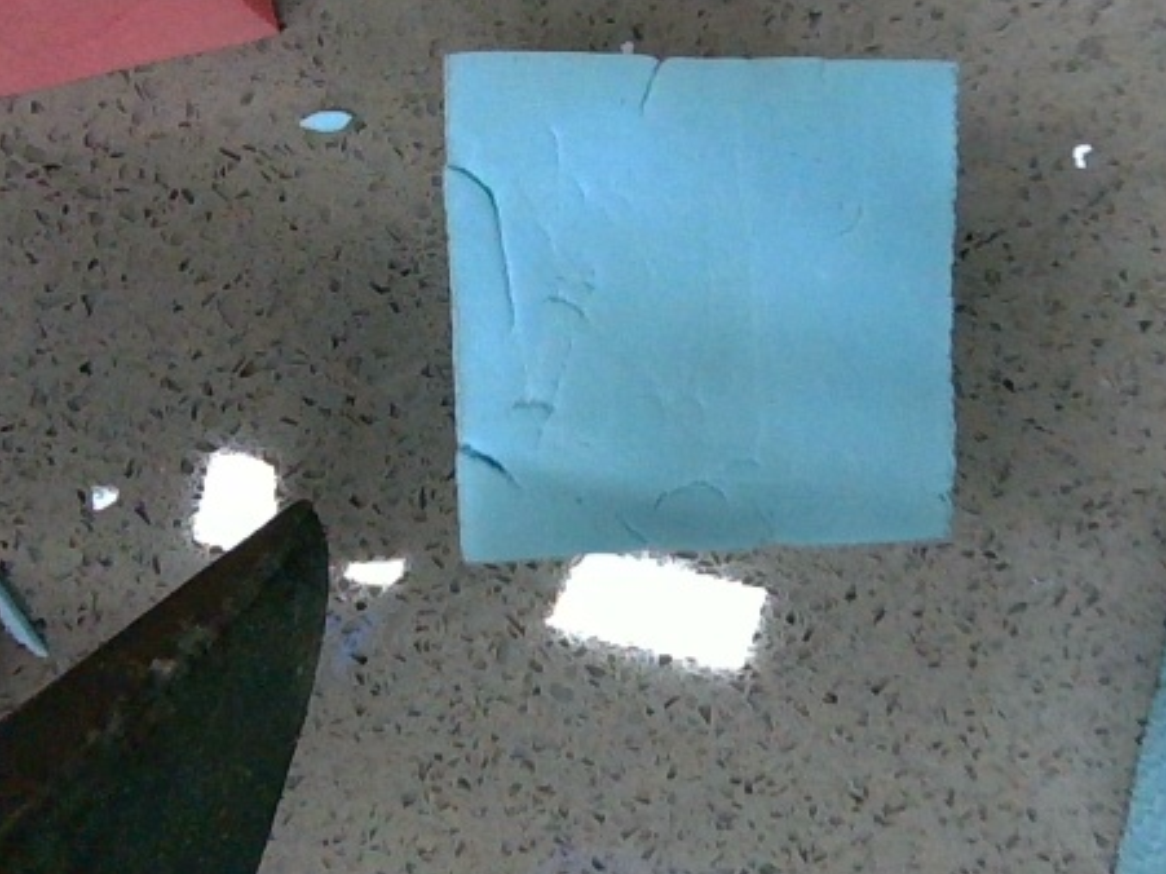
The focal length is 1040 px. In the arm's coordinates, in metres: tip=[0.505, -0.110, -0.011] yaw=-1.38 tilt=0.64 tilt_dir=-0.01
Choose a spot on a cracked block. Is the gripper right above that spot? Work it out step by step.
Cracked block: pixel (704, 337)
Where the gripper would land: (710, 530)
Error right in the image: about -0.002 m
Error up in the image: about 0.023 m
Image right, in the arm's axes = (cos(yaw), sin(yaw)) = (cos(-1.38), sin(-1.38)) = (0.190, -0.982)
Image up, in the arm's axes = (-sin(yaw), cos(yaw)) = (0.982, 0.190)
Move = error right * image right + error up * image up = -0.002 * (0.190, -0.982) + 0.023 * (0.982, 0.190) = (0.022, 0.006) m
Goal = tip + move = (0.505, -0.110) + (0.022, 0.006) = (0.527, -0.104) m
Length of the move = sqrt(0.022^2 + 0.006^2) = 0.023 m
Lined up (within 0.02 m)? 0.023 >= 0.02, so no
